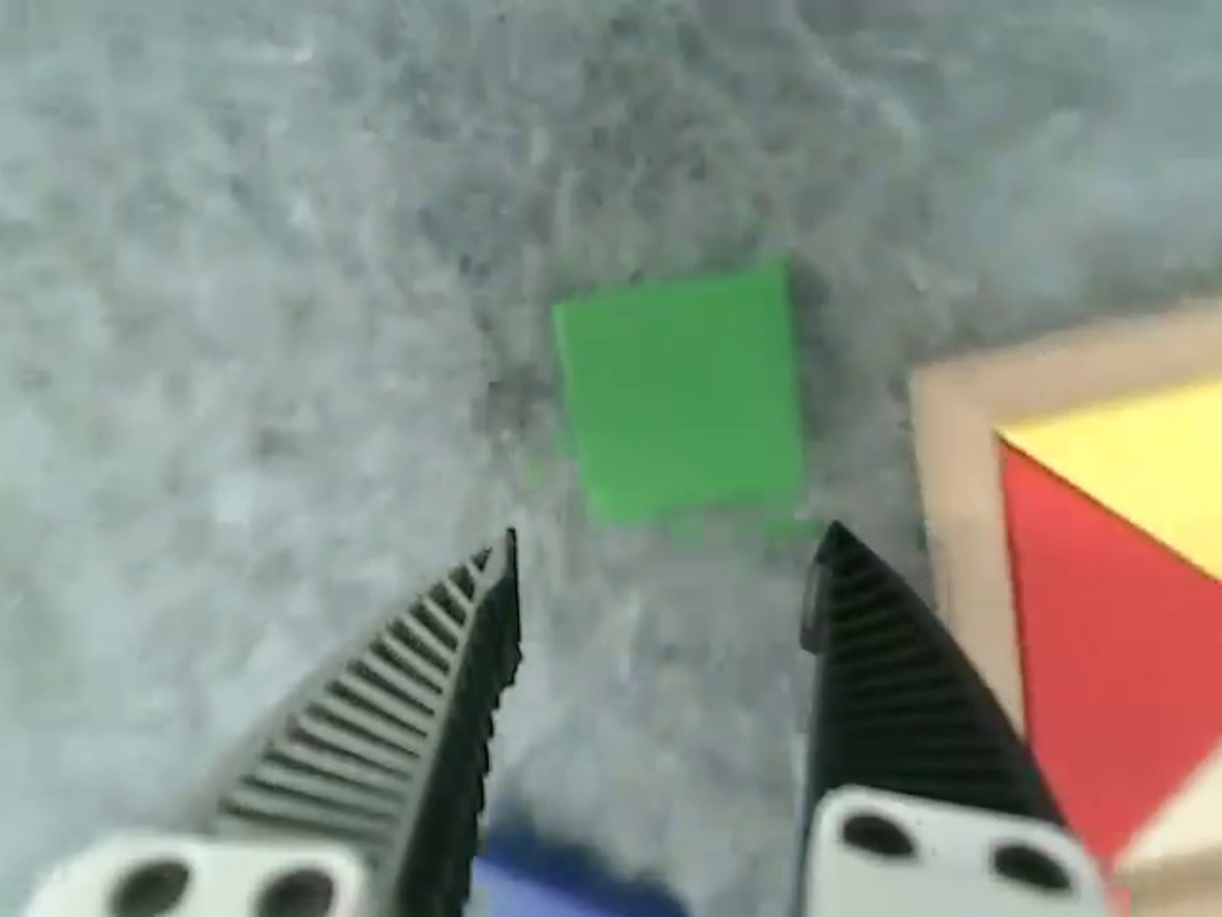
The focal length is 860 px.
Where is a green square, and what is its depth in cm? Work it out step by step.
Position in the image: (678, 392)
Endpoints: (569, 415), (797, 380)
Size in the image = √((797 − 569)² + (415 − 380)²) = 231 px
Actual size ≈ 3.5 cm
Depth = focal length × actual size ÷ size in the image = 860 × 3.5 ÷ 231 = 13.0 cm
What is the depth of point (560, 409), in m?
0.14
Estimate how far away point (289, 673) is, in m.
0.15
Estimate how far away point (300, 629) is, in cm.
15.0
